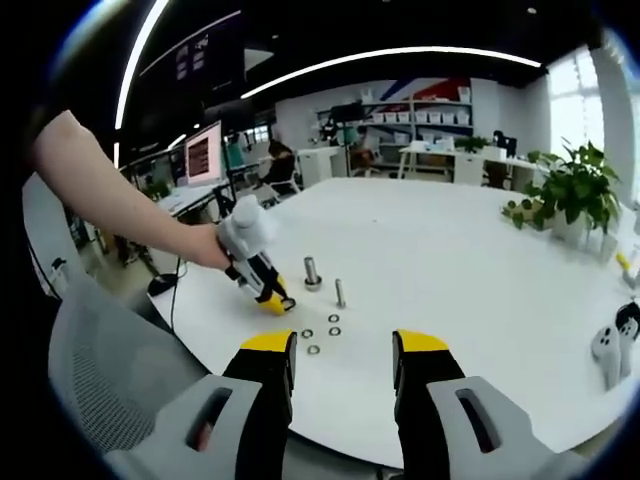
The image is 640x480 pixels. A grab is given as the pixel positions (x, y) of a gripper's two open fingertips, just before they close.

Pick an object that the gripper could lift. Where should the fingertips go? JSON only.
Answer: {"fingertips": [[300, 274], [321, 269]]}

